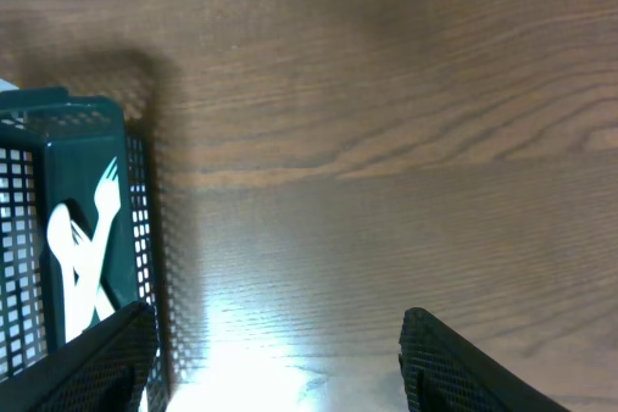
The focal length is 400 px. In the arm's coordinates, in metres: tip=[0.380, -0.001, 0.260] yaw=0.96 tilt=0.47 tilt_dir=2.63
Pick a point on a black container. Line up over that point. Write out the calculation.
Black container: pixel (44, 138)
Spot straight below the gripper: (290, 240)
Gap right in the image ≈ -0.225 m
Gap up in the image ≈ 0.091 m
Image right, in the arm's axes = (cos(yaw), sin(yaw)) = (cos(0.96), sin(0.96)) = (0.574, 0.819)
Image up, in the arm's axes = (-sin(yaw), cos(yaw)) = (-0.819, 0.574)
Move = gap right × image right + gap up × image up = -0.225 × (0.574, 0.819) + 0.091 × (-0.819, 0.574) = (-0.204, -0.132) m
New position = tip + move = (0.380, -0.001) + (-0.204, -0.132) = (0.176, -0.133) m
Distance to move = √((-0.204)² + (-0.132)²) = 0.243 m
Lined up to begin with (within 0.02 m)? 0.243 ≥ 0.02, so no
